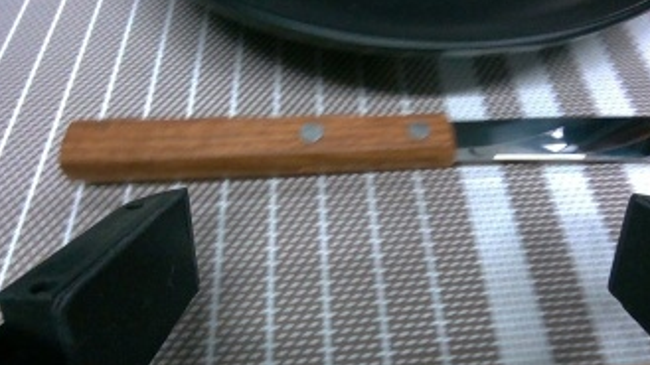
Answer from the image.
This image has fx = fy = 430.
What is the depth value of the black plate at (362, 2)?
The camera depth at the black plate at (362, 2) is 0.133 metres.
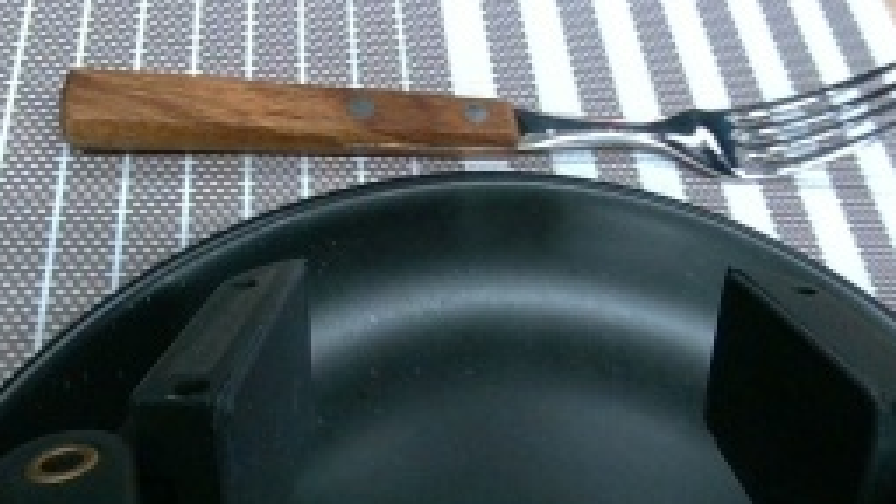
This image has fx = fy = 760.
What is the depth value of the brown wooden handle at (131, 113)?
The camera depth at the brown wooden handle at (131, 113) is 0.157 metres.
